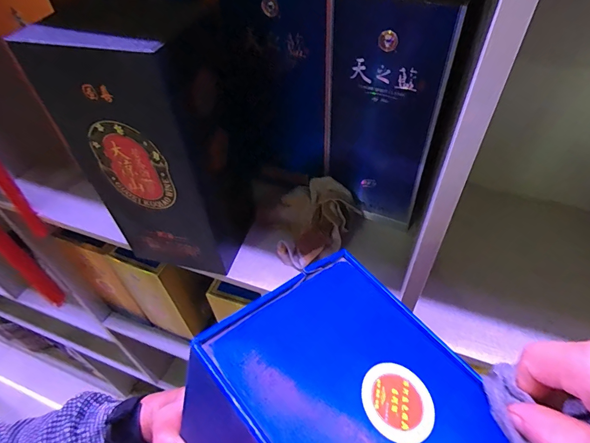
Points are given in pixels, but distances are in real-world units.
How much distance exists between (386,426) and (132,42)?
1.059 feet

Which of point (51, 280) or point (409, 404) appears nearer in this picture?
point (409, 404)

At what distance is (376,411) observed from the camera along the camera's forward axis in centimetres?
18.7

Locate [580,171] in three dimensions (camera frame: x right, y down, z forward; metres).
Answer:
(0.395, -0.069, 0.507)

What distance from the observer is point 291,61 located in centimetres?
43.7

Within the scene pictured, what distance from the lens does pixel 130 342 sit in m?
1.050

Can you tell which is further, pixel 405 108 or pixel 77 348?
pixel 77 348

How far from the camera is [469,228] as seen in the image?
597 millimetres

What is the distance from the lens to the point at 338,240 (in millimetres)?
507

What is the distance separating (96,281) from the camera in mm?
822

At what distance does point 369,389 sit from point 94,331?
3.591 ft

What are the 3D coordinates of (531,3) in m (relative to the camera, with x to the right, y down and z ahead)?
(0.115, -0.106, 0.178)

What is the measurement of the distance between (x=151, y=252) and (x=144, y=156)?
0.552ft

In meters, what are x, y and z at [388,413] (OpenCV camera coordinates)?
(0.047, 0.097, 0.188)

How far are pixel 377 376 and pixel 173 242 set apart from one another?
0.340 meters

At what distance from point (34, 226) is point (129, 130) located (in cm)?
47.8

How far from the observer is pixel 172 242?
475mm

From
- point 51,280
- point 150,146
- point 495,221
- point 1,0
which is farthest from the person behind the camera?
point 51,280

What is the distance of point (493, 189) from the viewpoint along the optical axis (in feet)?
1.846

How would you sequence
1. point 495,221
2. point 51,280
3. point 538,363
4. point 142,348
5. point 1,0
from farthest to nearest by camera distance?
point 142,348, point 51,280, point 495,221, point 1,0, point 538,363

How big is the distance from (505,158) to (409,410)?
1.525ft

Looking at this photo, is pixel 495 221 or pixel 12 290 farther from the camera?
pixel 12 290

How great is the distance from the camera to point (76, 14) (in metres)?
0.398
